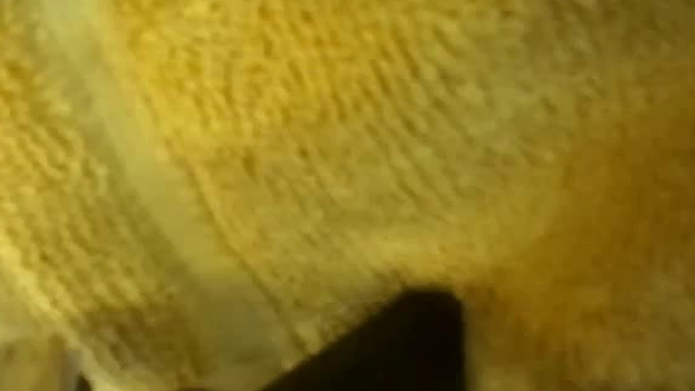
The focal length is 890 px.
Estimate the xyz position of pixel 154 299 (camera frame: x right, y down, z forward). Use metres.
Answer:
(-0.028, 0.015, 0.139)

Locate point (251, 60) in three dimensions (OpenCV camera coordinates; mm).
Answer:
(-12, -18, 119)

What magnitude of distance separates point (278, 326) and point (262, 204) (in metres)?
0.022

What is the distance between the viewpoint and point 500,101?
0.374 feet

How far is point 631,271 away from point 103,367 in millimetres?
81

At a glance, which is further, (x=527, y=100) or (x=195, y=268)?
(x=195, y=268)

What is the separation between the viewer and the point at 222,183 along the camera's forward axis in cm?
12.9

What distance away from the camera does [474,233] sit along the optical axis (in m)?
0.127

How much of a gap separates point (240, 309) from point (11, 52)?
4.8cm

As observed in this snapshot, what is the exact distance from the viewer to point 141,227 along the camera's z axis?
0.439 feet

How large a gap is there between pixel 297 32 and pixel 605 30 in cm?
3.9

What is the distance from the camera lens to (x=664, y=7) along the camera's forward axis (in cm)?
10.4

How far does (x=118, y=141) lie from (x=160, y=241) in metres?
0.016

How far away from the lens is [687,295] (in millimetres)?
113

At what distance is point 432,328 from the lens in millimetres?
124

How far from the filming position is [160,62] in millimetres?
122

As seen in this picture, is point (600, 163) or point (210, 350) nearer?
point (600, 163)

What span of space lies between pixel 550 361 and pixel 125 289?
0.062 meters

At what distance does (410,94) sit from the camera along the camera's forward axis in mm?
113

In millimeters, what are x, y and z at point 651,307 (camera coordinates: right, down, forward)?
(41, 15, 116)

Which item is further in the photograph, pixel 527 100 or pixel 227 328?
pixel 227 328
